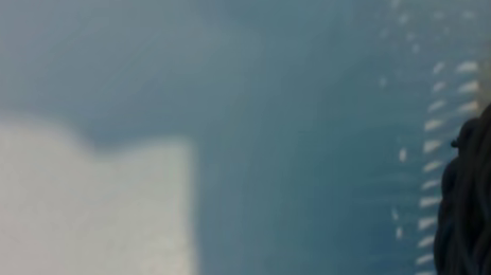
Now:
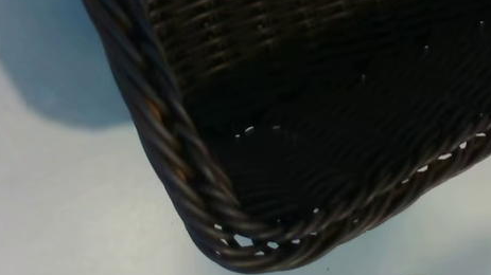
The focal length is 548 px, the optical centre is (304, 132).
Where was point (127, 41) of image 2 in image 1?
moved
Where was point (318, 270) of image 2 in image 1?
out of view
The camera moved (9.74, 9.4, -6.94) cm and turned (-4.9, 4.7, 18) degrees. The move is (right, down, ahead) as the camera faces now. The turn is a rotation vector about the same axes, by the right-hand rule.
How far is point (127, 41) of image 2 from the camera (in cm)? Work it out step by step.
Same point in image 1: it moved, so can't triangulate
Estimated depth ~ 12.0 cm
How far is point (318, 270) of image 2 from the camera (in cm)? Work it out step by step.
Same point in image 1: out of view, so can't triangulate
Estimated depth ~ 21.9 cm
